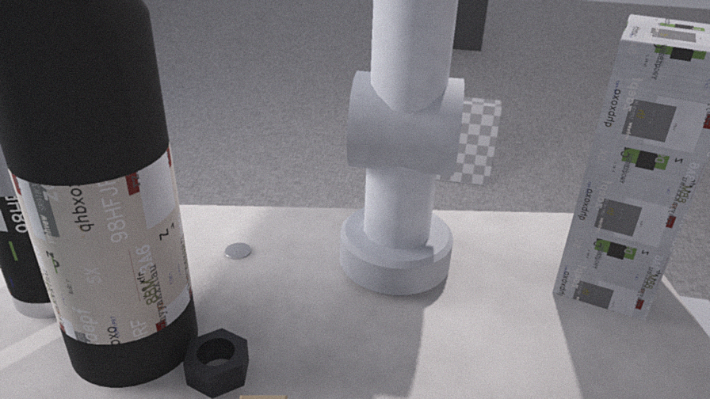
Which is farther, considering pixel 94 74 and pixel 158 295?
pixel 158 295

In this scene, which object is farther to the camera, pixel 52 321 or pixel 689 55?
pixel 52 321

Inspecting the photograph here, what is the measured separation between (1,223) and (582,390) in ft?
1.346

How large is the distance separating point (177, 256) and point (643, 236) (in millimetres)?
329

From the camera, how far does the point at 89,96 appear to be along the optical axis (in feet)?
0.927

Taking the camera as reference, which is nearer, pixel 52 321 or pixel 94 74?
pixel 94 74

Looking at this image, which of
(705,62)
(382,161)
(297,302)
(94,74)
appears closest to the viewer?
(94,74)

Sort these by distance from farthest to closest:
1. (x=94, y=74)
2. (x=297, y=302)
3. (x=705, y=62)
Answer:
(x=297, y=302) > (x=705, y=62) > (x=94, y=74)

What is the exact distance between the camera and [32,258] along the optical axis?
406 millimetres

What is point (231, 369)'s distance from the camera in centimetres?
37.3

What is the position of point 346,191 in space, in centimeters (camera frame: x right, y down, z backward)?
(-2.6, -2.4, -181.7)

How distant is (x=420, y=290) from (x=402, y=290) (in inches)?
0.62

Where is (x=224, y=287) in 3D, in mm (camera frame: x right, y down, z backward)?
(-107, 72, -471)

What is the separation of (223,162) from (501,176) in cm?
94.1

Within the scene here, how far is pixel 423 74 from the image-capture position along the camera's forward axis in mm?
386

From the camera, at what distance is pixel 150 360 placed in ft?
1.244

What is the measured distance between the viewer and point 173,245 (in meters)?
0.361

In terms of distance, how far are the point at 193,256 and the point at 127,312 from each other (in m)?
0.154

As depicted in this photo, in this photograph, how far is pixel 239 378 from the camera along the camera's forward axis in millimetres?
380

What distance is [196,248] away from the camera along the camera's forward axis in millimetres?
515

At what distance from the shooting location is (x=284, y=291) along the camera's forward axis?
469mm

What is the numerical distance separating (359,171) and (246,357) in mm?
1557

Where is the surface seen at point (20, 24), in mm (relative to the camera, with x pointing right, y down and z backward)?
(-151, -79, -260)
